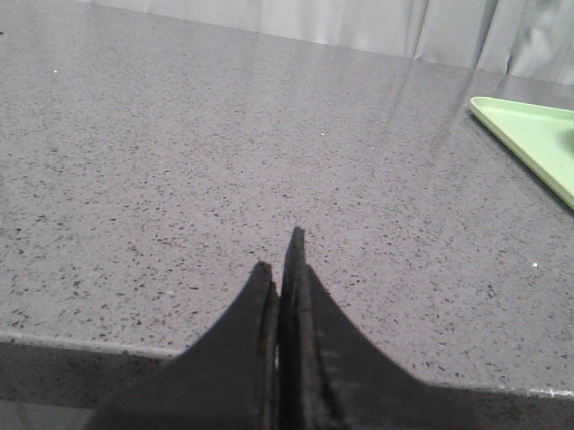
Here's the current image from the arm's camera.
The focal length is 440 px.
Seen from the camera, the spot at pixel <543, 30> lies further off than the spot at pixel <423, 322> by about 52.6 cm.
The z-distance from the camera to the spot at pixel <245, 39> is 66.9 cm.
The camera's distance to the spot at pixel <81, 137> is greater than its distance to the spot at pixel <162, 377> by 24.6 cm.
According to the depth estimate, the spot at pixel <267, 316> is 9.0 cm from the camera.
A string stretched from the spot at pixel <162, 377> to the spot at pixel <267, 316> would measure 3.2 cm.
